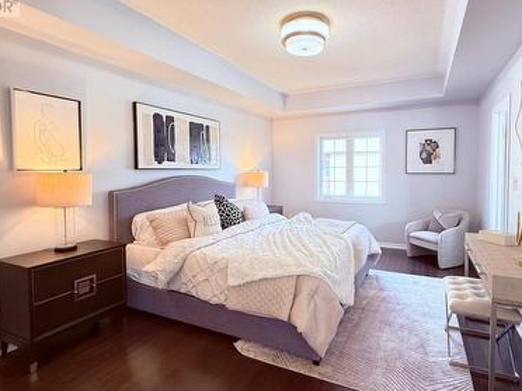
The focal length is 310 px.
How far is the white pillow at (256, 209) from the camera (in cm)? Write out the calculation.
Opposite edges: (243, 210), (269, 210)
True span ≈ 37.4 cm
Apparent span = 269 - 243 = 26 px
Depth = focal length * true span / apparent span = 310 * 37.4 / 26 = 445.9 cm
